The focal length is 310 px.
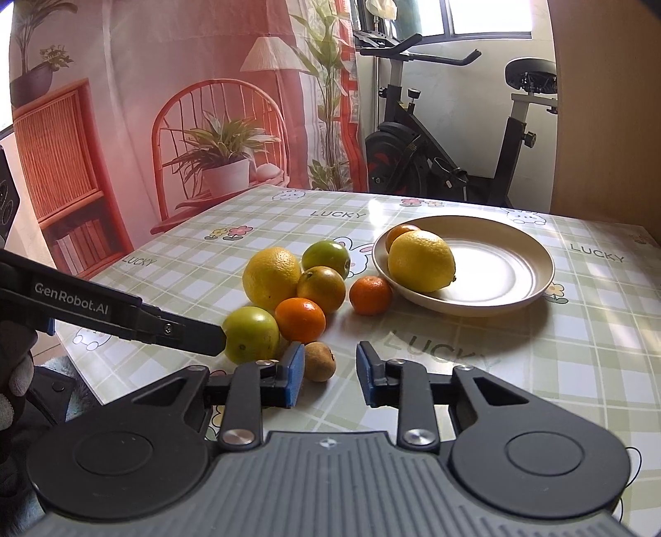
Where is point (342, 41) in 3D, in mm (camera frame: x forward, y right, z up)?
(955, 53, 900)

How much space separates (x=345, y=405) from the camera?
18.9cm

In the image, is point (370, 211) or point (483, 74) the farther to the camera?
point (483, 74)

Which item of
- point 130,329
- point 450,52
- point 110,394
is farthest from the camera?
point 450,52

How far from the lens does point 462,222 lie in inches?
14.23

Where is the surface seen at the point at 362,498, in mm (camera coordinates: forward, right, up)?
(40, 6, -37)

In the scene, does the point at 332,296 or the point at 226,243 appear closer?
the point at 332,296

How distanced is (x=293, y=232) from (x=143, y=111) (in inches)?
20.94

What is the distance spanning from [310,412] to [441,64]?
1.515m

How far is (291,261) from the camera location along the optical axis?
275 mm

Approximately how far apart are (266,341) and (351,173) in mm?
1147

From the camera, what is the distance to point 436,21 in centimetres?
112.5

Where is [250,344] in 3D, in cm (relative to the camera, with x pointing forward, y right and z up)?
(20.9, -5.5, -5.0)

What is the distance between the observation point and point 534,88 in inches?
25.51

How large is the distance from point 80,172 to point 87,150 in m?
0.055

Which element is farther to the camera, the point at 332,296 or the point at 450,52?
the point at 450,52

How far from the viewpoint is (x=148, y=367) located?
0.233 meters

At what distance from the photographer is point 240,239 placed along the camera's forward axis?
0.452 m

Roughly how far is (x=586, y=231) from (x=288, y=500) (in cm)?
52.4

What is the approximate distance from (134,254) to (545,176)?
4.723ft

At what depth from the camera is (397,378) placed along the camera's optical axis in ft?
0.321

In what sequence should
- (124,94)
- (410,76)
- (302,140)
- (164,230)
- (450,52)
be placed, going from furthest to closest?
1. (410,76)
2. (450,52)
3. (302,140)
4. (164,230)
5. (124,94)

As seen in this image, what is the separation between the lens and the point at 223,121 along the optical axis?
0.726 m
